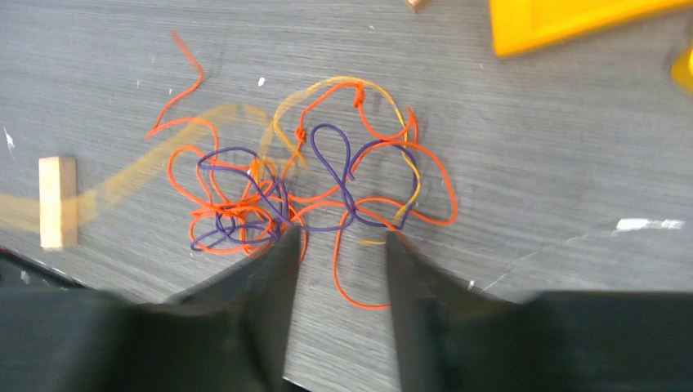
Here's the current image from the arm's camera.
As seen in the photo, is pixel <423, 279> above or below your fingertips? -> Below
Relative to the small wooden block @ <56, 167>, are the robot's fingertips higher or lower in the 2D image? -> Lower
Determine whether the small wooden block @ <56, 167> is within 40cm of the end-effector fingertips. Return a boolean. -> True
